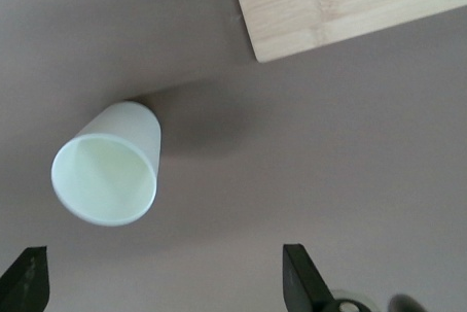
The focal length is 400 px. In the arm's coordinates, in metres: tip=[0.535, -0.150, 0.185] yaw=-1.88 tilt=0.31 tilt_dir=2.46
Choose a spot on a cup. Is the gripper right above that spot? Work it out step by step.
Cup: at (105, 169)
Going straight down, the gripper lands at: (202, 90)
Error right in the image ≈ -0.078 m
Error up in the image ≈ -0.061 m
Image right, in the arm's axes = (cos(yaw), sin(yaw)) = (cos(-1.88), sin(-1.88)) = (-0.304, -0.953)
Image up, in the arm's axes = (-sin(yaw), cos(yaw)) = (0.953, -0.304)
Move = error right × image right + error up × image up = -0.078 × (-0.304, -0.953) + (-0.061) × (0.953, -0.304) = (-0.034, 0.093) m
Goal = tip + move = (0.535, -0.150) + (-0.034, 0.093) = (0.501, -0.057) m
Distance to move = √((-0.034)² + 0.093²) = 0.099 m
Lined up (within 0.02 m)? 0.099 ≥ 0.02, so no
